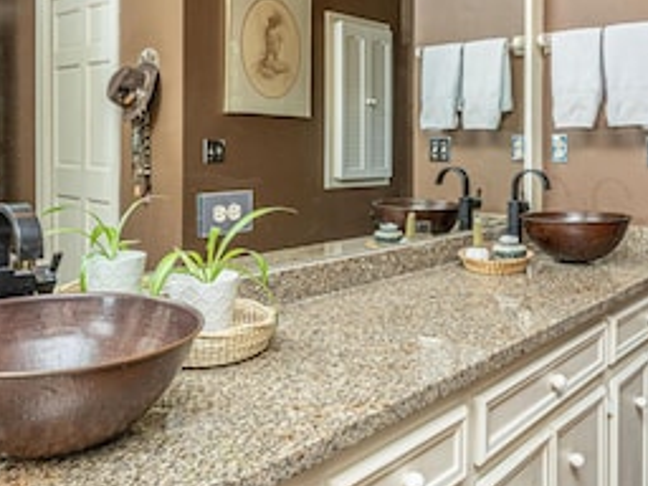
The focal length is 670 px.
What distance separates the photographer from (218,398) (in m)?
1.05

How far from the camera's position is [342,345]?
1312 millimetres

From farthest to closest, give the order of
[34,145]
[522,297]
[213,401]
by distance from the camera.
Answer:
[522,297], [34,145], [213,401]

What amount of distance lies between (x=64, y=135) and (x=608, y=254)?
1.65 metres

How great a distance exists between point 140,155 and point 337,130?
62cm

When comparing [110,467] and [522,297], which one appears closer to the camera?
[110,467]

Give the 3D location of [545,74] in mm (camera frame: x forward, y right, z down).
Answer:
(2448, 859, -654)

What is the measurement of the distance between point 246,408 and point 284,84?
907 mm

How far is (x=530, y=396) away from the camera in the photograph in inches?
55.3

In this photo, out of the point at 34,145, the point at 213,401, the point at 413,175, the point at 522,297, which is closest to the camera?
the point at 213,401

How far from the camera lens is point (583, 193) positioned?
243 cm

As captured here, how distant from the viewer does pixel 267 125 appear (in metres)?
1.63

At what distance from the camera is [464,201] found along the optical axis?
89.1 inches

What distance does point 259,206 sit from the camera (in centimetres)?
163

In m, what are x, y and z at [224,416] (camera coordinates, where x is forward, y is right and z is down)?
(0.98, -0.13, 0.23)

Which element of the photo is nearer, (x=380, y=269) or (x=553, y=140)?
(x=380, y=269)

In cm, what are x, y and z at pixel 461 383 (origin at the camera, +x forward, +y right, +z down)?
(115, 24, 23)

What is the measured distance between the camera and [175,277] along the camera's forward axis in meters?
1.24

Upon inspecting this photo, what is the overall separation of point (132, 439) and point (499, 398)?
27.5 inches

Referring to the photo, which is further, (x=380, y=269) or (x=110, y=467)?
(x=380, y=269)

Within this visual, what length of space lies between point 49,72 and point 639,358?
1.67 m

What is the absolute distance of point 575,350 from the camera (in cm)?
156

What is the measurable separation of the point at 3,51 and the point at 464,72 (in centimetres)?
153
